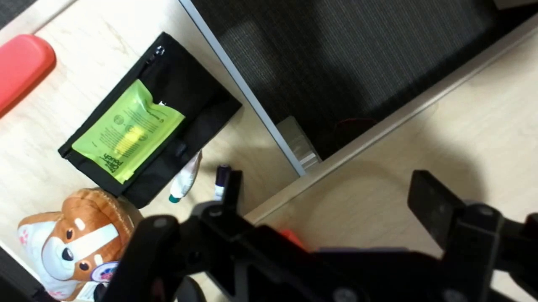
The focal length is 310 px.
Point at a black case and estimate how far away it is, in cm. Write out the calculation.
Location: (182, 85)
Edges: (98, 185), (203, 67)
Apparent span = sqrt((203 - 98)^2 + (185 - 67)^2) = 158 px
Actual span ≈ 16.6 cm
Depth = focal length * actual span / apparent span = 310 * 16.6 / 158 = 32.6 cm
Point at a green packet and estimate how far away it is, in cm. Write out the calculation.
Location: (118, 143)
Edges: (97, 164), (154, 103)
Apparent span = sqrt((154 - 97)^2 + (164 - 103)^2) = 83 px
Actual span ≈ 8.6 cm
Depth = focal length * actual span / apparent span = 310 * 8.6 / 83 = 32.1 cm
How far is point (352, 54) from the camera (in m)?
1.061
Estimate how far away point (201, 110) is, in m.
0.318
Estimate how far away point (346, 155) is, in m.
0.275
